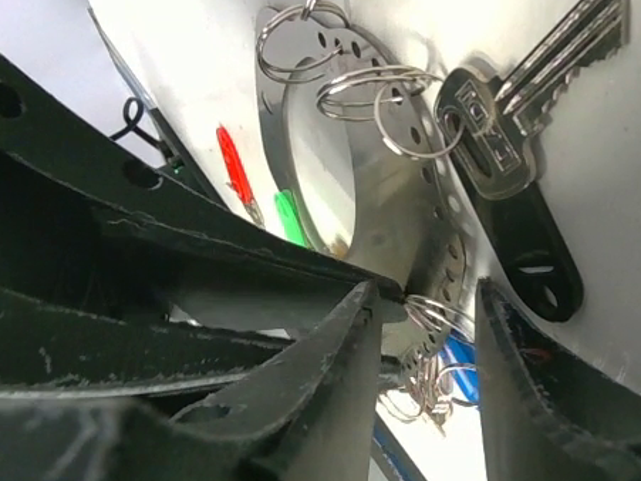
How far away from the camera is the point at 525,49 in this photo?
9.1 centimetres

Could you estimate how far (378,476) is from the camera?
48.8 cm

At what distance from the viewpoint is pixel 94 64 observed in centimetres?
78.6

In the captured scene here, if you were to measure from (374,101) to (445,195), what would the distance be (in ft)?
0.091

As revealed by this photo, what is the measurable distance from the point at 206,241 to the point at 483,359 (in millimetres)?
73

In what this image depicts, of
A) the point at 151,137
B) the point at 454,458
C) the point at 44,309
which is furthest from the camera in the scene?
the point at 151,137

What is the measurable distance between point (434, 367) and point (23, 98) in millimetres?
135

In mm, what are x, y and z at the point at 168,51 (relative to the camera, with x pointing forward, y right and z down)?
(392, -90, -115)

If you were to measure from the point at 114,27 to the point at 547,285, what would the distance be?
0.560 meters

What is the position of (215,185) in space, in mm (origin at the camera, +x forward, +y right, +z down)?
(488, -77, -42)

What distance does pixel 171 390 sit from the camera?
0.449 ft

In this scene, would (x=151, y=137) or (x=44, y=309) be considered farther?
(x=151, y=137)

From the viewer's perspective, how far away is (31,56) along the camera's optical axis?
749mm

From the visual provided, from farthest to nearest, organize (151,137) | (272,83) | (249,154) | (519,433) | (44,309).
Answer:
1. (151,137)
2. (249,154)
3. (272,83)
4. (44,309)
5. (519,433)

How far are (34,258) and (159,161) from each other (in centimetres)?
46.8

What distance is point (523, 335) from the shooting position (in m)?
0.102

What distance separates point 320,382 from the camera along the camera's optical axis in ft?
0.284

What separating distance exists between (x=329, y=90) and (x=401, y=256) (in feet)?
0.165

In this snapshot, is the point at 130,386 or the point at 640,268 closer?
the point at 640,268

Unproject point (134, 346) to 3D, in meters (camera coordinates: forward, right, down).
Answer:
(0.136, -0.037, 0.022)

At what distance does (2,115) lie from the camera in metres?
0.135

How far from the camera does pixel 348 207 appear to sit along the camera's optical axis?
215 mm

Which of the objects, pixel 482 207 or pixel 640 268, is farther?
pixel 482 207
